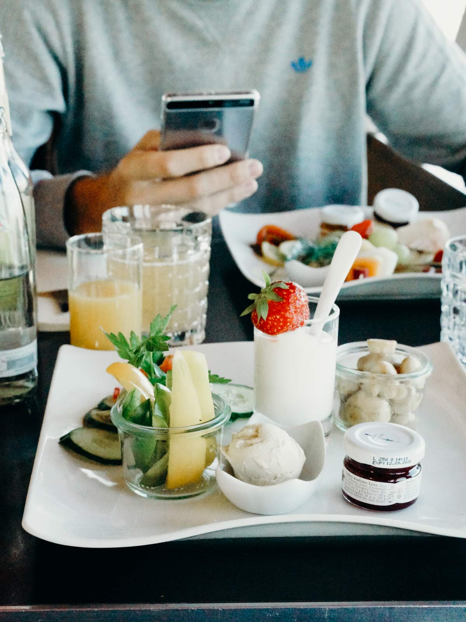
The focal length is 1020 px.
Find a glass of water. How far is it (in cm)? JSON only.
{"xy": [170, 265], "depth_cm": 74.6}
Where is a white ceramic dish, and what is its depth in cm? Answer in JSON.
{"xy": [285, 489], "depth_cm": 52.0}
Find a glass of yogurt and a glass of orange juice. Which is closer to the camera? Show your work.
Glass of yogurt: pixel (298, 372), depth ~ 60.3 cm
Glass of orange juice: pixel (104, 288), depth ~ 72.6 cm
Compare the depths: 60.3 < 72.6
Closer: glass of yogurt
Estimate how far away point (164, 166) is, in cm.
88.7
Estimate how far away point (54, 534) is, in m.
0.509
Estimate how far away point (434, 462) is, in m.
0.583
